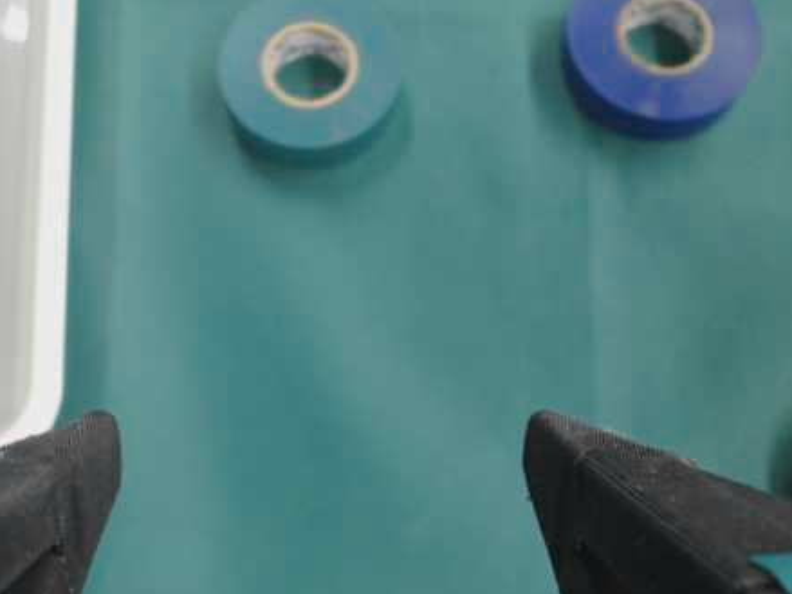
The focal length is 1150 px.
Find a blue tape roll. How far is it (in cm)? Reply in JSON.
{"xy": [648, 102], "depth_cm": 44.2}
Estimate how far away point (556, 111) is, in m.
0.460
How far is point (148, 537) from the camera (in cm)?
41.7
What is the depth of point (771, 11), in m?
0.470
